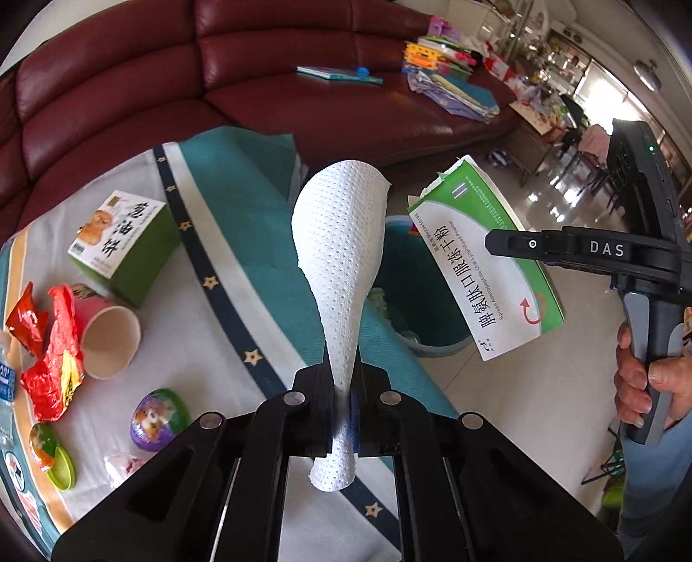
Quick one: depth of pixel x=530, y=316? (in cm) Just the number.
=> 14.9
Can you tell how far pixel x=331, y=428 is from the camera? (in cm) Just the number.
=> 6.9
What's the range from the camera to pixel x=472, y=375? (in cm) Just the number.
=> 74.6
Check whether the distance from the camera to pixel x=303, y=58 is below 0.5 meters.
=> No
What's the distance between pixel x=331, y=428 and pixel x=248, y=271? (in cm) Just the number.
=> 21.7
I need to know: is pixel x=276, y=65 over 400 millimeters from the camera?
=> Yes
